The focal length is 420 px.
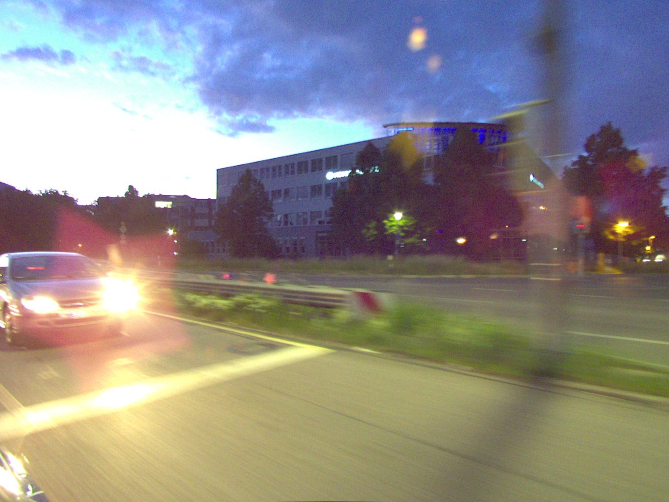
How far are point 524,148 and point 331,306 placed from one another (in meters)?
4.58

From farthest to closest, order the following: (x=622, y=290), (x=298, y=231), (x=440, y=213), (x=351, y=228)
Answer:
(x=298, y=231), (x=351, y=228), (x=440, y=213), (x=622, y=290)

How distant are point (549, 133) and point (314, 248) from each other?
1859 inches

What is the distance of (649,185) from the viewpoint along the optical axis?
38.8 metres

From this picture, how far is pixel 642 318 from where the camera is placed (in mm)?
9048

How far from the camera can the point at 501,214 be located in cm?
3663

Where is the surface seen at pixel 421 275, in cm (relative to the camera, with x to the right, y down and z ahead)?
(459, 123, 2214)

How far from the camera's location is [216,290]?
402 inches

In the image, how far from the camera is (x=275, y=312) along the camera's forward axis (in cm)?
854

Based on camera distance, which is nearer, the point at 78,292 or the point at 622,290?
the point at 78,292

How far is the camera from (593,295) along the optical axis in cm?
1349

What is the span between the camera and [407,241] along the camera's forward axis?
32393 mm

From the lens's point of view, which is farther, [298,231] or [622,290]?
[298,231]

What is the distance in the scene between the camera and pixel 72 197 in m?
75.4

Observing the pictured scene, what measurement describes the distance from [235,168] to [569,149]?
6793 centimetres

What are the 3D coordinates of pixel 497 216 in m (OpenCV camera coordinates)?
(13.32, -2.70, 34.13)

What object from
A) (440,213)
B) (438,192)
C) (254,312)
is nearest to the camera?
(254,312)

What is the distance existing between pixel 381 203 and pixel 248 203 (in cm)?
1695

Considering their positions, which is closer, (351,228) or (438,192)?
(438,192)

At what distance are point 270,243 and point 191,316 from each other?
131 feet

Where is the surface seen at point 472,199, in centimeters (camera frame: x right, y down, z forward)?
(1044, -377, 3161)

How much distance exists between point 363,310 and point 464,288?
33.1 feet

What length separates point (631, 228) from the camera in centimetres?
3618
